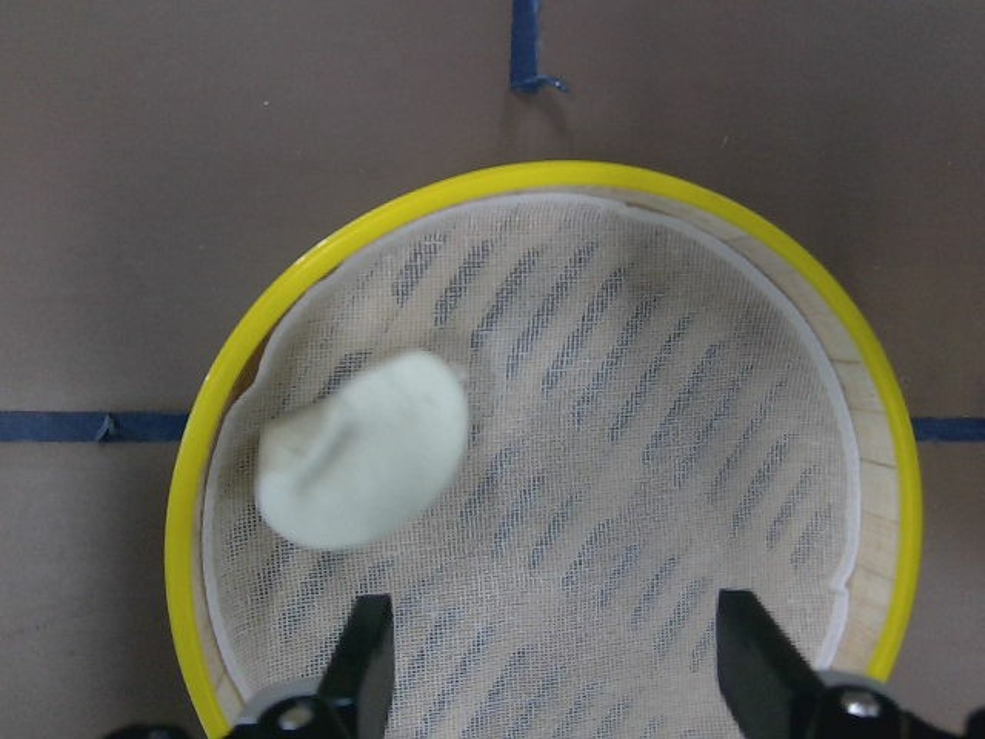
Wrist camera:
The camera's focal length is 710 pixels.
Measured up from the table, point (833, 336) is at 0.046 meters.
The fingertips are 0.100 meters off the table.
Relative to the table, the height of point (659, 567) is 0.026 meters.
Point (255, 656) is 0.035 meters above the table.
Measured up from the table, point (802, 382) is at 0.033 meters.
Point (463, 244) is 0.033 meters above the table.
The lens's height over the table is 0.253 meters.
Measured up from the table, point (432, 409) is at 0.036 meters.
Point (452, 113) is 0.000 meters above the table.
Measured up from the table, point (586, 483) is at 0.025 meters.
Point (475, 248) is 0.032 meters above the table.
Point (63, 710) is 0.000 meters above the table.
